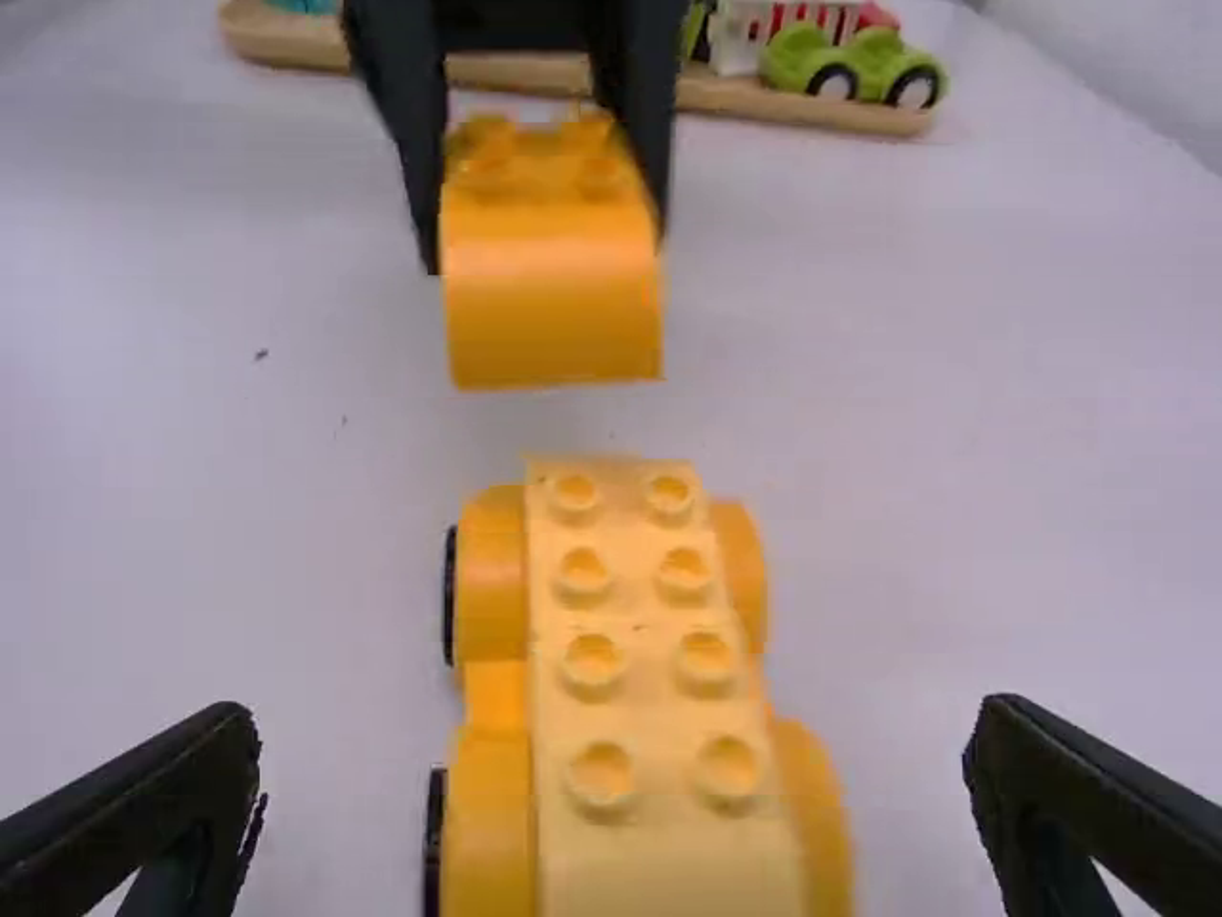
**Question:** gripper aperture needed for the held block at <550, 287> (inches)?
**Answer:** about 1.2 in

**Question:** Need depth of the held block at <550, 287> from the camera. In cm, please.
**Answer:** about 10.7 cm

